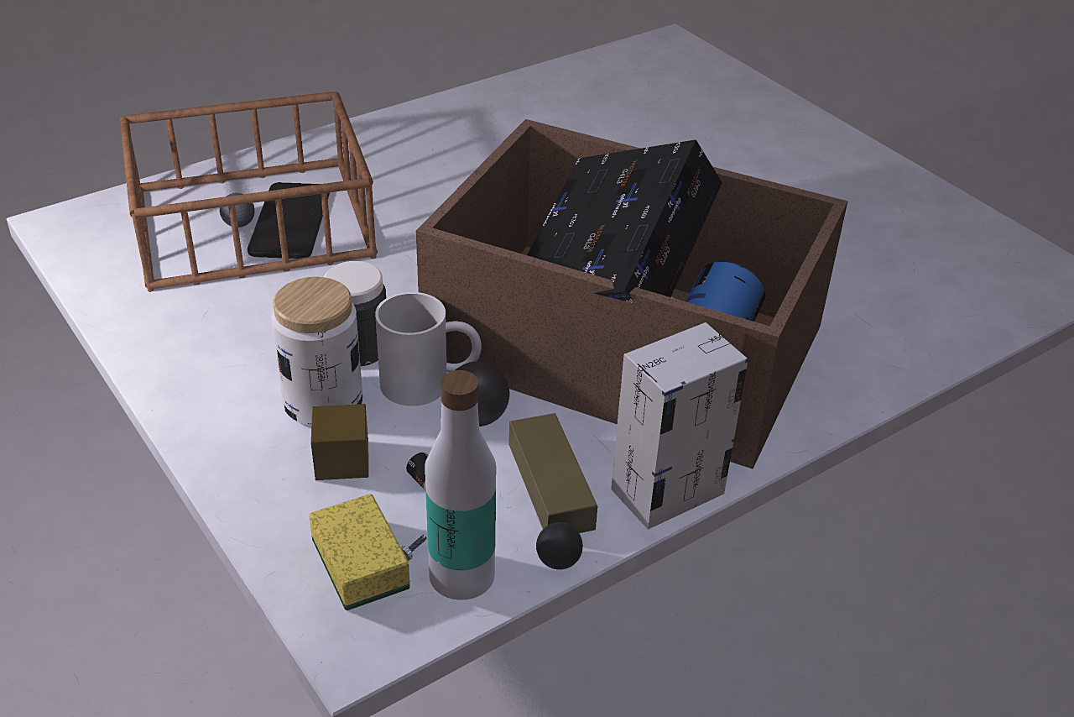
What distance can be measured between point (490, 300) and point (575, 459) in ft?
0.625

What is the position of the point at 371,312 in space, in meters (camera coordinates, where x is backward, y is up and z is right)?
(-1.317, 0.048, -0.174)

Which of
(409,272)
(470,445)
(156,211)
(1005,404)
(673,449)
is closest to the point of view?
(470,445)

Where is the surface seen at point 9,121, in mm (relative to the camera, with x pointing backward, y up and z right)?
(-3155, 598, -1329)

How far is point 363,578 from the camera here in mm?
1090

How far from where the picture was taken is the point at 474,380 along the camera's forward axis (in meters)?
0.997

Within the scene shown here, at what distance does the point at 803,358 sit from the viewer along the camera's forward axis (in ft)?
4.534

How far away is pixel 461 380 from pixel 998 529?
58.49 inches

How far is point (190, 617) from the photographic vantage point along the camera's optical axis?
77.82 inches

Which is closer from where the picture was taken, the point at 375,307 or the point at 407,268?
the point at 375,307

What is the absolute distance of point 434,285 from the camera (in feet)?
4.267

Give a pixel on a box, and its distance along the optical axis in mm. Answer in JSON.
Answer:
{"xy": [631, 217], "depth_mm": 1262}

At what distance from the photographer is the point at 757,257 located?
1.409 m

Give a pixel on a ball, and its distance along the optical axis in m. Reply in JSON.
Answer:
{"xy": [559, 546], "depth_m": 1.122}

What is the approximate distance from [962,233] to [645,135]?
45.4 centimetres

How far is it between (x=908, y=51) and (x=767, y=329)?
2.736 metres

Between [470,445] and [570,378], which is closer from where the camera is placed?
[470,445]

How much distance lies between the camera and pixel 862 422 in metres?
1.317

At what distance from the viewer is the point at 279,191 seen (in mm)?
1425
